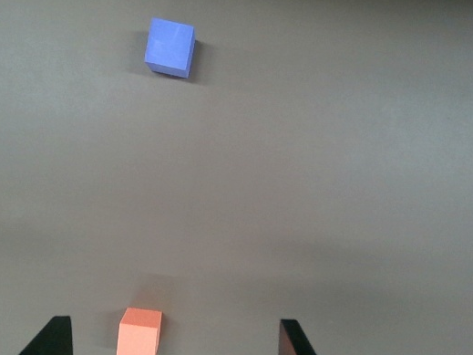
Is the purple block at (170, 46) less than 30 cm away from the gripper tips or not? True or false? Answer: false
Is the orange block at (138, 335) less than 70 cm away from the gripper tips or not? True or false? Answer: true
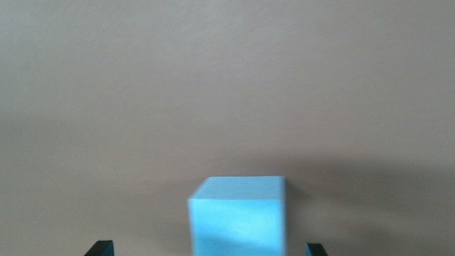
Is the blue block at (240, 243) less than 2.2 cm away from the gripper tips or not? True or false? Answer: false
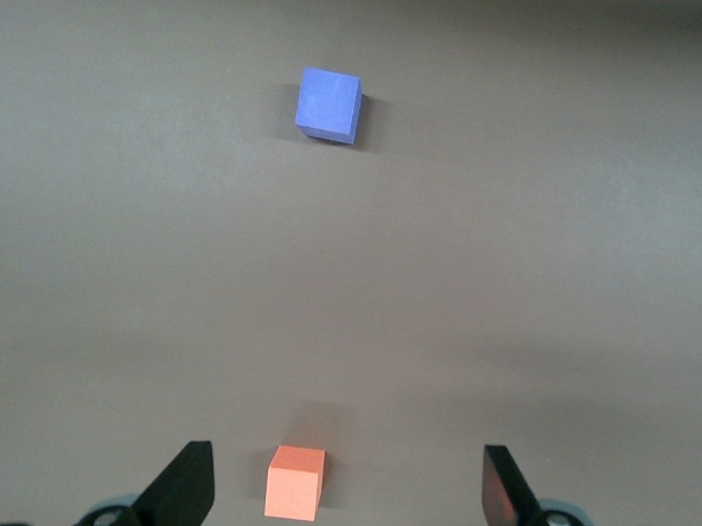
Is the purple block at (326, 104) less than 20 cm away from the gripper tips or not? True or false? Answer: false
